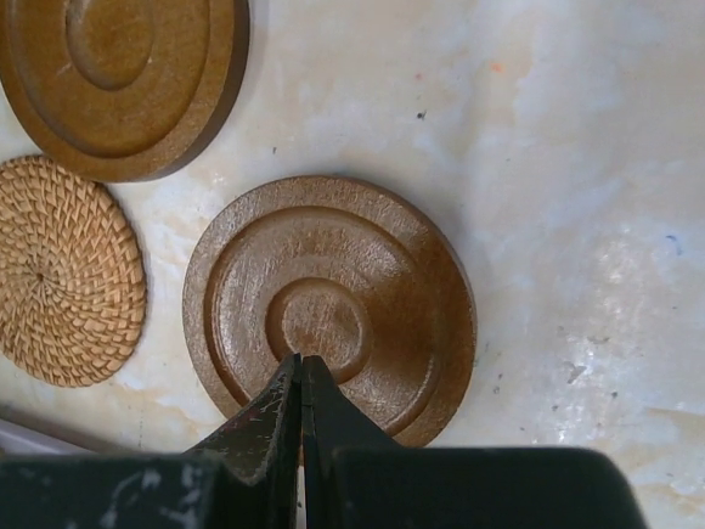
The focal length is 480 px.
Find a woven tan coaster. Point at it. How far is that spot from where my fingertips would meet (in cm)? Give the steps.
Where the fingertips would meet: at (303, 360), depth ≈ 14.9 cm
Woven tan coaster: at (52, 264), depth ≈ 21.0 cm
Ahead = object depth - fingertip depth = 21.0 - 14.9 = 6.1 cm
Right of the fingertips ≈ -11.3 cm
Down from the fingertips ≈ -3.4 cm
Total distance = sqrt(ahead^2 + right^2 + down^2) = sqrt(6.1^2 + (-11.3)^2 + (-3.4)^2) = 13.3 cm
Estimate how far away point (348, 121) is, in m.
0.158
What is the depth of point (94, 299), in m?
0.208
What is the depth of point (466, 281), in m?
0.150
